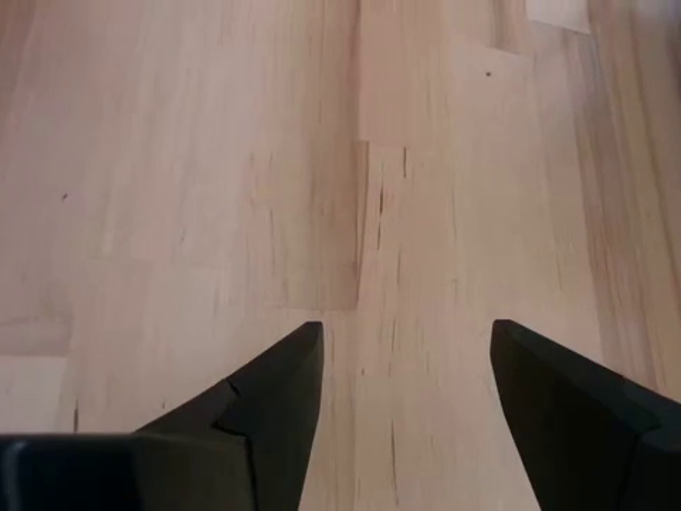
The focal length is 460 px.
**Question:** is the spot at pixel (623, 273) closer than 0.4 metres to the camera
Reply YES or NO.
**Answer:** YES.

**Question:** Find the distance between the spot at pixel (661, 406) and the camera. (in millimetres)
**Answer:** Around 61 millimetres.

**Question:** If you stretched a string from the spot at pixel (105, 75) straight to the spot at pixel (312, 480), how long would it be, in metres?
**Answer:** Around 0.164 metres.

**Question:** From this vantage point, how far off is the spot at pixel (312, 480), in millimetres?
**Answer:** Around 153 millimetres.

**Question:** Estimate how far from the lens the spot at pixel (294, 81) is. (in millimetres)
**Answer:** Around 195 millimetres.

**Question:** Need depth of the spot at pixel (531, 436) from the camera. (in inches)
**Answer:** Around 3.3 inches.

